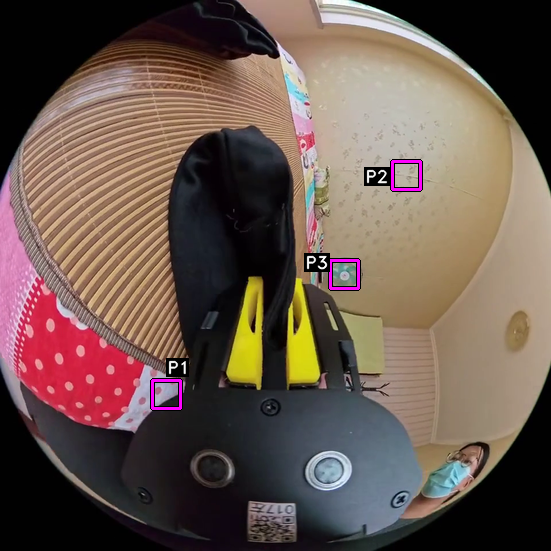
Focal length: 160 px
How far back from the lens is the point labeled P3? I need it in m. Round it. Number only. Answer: 1.9
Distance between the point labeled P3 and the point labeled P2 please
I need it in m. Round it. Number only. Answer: 1.3
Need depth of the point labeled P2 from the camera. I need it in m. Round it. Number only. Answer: 1.1
